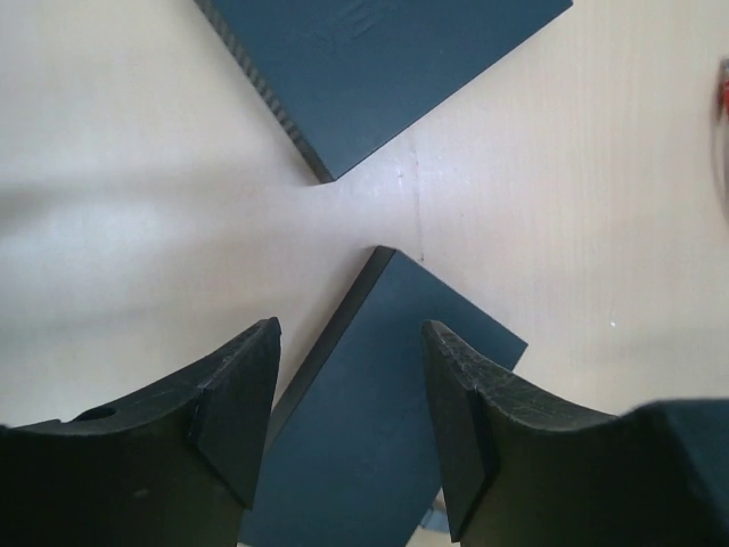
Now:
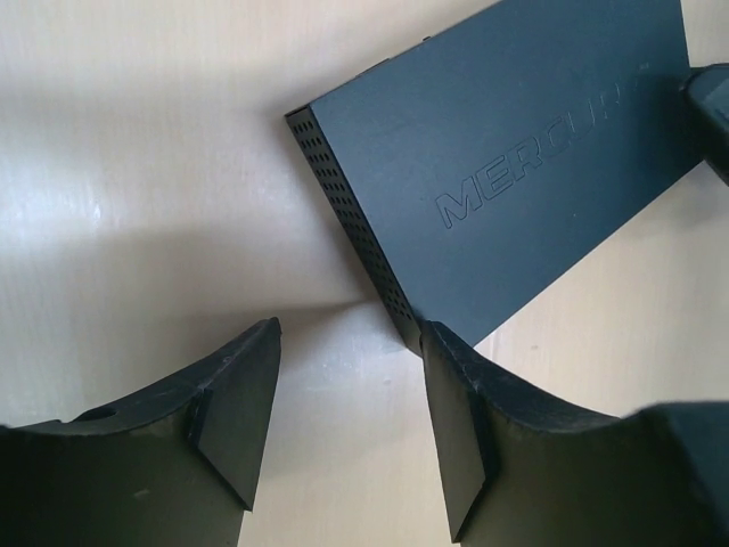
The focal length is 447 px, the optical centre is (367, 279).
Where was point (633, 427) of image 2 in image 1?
on the gripper
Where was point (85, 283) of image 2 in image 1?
[75, 79]
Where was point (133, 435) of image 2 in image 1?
on the gripper
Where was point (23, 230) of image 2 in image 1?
[28, 36]
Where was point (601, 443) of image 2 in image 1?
on the gripper
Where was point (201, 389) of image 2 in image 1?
on the gripper
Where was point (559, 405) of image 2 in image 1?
on the gripper
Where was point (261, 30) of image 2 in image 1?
out of view
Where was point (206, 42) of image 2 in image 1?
out of view
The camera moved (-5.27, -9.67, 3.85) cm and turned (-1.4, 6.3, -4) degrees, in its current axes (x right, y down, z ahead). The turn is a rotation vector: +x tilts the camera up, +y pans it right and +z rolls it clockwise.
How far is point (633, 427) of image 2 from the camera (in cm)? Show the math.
In image 1: it moves with the camera, so can't triangulate
Depth by eye ≈ 3.9 cm
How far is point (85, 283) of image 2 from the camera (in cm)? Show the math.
In image 1: (75, 79)
Lens distortion: small
Corrected for the turn = (75, 79) rotated by (1.4, -6.3, 4) degrees = (12, 25)
Parallax in y = 25 - 283 = -258 px
Pixels from centre = 25 - 279 = -254 px
Depth = (focal length * move down - pixels from centre * move ahead) / parallax = (447 * (-9.67) - (-254) * 3.85) / (-258) = (-4322.49 - (-977.9)) / (-258) = -3344.59 / (-258) = 13.0 cm
